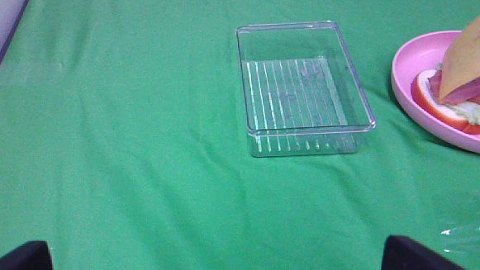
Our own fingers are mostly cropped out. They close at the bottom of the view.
Q: How far are the fingers' ends from the sandwich located at (448, 90) (inches)?
A: 17.5
